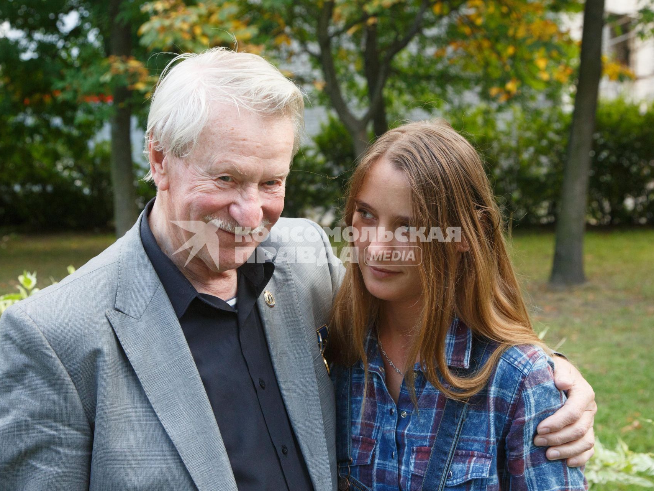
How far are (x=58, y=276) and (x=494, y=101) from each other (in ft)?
25.4

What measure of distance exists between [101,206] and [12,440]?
15.1 metres

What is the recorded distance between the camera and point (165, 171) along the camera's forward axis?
191 cm

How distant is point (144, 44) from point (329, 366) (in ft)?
18.9

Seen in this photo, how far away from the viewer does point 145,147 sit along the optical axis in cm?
206

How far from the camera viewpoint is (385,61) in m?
9.32

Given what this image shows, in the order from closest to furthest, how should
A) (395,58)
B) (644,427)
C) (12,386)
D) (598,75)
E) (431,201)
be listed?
(12,386), (431,201), (644,427), (598,75), (395,58)

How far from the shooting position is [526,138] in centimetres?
1413

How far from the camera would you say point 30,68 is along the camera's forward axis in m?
10.3

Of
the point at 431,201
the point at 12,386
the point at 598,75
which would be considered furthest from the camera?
the point at 598,75

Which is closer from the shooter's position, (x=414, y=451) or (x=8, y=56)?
(x=414, y=451)

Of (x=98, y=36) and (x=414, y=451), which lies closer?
(x=414, y=451)

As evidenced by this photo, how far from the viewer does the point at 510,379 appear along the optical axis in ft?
6.02

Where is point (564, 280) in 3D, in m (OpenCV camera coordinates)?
(3.31, 0.50, 9.22)

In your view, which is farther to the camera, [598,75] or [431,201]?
[598,75]

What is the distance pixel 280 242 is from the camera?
7.76 feet

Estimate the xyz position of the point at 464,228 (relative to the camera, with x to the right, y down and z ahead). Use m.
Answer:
(0.42, -0.05, 1.99)

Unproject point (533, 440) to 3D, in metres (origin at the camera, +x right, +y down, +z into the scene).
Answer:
(0.57, 0.53, 1.81)

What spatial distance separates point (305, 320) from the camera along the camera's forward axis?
2278 millimetres

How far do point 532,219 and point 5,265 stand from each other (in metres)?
10.8

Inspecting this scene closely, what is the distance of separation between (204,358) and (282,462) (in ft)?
1.25

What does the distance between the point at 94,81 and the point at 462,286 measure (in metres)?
7.11

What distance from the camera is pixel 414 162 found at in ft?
6.43
